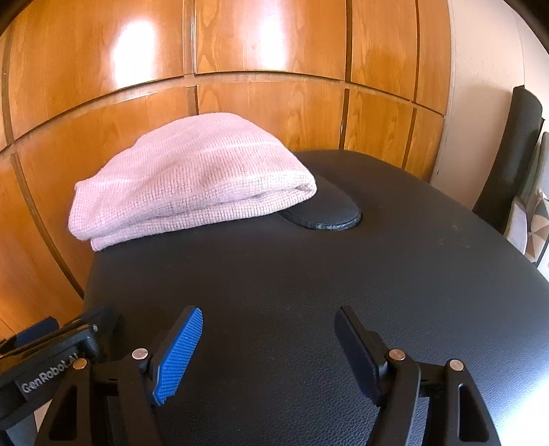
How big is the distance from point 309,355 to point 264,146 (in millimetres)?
246

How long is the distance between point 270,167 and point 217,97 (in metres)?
0.275

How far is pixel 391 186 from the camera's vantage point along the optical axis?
1.141 ft

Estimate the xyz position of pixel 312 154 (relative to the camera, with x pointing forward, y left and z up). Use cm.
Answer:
(47.1, -8.2, 15.0)

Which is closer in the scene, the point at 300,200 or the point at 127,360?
the point at 127,360

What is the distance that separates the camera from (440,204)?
31.0 cm

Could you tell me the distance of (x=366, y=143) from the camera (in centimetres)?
66.8

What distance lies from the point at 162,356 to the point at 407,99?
0.948 m

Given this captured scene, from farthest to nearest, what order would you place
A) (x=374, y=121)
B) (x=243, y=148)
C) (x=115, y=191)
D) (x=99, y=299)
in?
(x=374, y=121) > (x=243, y=148) > (x=115, y=191) > (x=99, y=299)

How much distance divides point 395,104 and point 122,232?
2.782 feet

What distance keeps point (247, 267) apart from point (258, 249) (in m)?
0.026

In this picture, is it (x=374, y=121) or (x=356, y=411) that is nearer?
(x=356, y=411)

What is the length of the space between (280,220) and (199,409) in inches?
8.04

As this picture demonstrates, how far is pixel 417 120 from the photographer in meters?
0.735

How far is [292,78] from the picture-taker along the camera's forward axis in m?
0.452

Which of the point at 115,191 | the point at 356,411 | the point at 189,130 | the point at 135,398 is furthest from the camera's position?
the point at 189,130

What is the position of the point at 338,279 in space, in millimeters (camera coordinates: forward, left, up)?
(181, -54, -47)

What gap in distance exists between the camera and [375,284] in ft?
0.569

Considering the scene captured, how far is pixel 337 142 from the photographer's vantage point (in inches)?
24.19

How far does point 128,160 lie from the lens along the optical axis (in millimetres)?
281

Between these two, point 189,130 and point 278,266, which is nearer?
point 278,266

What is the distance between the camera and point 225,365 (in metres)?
0.118

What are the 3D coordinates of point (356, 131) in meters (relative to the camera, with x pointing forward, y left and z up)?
(0.625, -0.253, 0.285)
